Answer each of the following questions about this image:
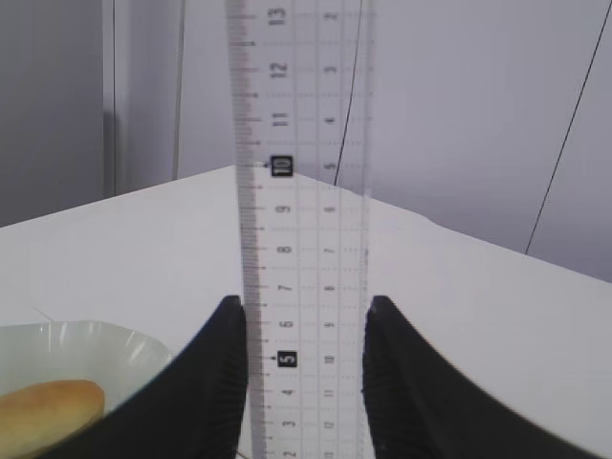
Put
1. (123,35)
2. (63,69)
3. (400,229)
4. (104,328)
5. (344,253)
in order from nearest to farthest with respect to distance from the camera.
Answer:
(344,253) → (104,328) → (400,229) → (63,69) → (123,35)

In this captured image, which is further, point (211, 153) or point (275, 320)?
point (211, 153)

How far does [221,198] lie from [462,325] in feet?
1.534

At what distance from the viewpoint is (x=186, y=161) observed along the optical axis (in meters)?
1.306

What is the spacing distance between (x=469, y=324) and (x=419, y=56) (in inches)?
20.30

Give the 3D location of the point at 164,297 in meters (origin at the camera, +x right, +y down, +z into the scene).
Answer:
(-0.162, 0.099, 0.535)

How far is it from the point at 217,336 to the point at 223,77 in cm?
111.0

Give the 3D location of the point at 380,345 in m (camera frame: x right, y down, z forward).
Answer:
(0.014, 0.027, 0.093)

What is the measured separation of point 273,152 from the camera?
0.358 ft

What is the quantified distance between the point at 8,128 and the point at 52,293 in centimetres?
83.0

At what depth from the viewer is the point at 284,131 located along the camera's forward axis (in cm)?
10.8

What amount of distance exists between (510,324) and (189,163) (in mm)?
966

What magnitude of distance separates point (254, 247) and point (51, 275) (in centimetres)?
52.2

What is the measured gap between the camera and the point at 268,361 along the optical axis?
12.4 centimetres

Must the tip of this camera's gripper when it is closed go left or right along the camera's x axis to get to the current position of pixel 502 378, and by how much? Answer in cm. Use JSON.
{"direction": "right", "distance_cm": 19.7}

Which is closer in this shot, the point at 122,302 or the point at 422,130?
the point at 122,302

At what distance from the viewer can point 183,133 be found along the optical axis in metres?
1.289

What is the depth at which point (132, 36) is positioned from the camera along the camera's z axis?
1.313m

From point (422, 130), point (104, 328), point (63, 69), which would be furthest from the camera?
point (63, 69)

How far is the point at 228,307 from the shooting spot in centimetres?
10.9

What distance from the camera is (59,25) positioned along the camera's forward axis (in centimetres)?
118.6

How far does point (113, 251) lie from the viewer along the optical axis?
617 millimetres

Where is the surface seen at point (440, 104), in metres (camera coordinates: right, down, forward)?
(0.243, -0.195, 0.865)

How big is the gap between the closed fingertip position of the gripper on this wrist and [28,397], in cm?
27.3

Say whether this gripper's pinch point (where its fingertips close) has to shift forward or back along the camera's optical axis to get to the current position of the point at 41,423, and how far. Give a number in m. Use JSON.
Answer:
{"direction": "forward", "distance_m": 0.170}

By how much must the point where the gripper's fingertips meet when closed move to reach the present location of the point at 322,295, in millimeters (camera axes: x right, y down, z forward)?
(5, -4, -3)

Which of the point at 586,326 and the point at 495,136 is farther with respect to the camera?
the point at 495,136
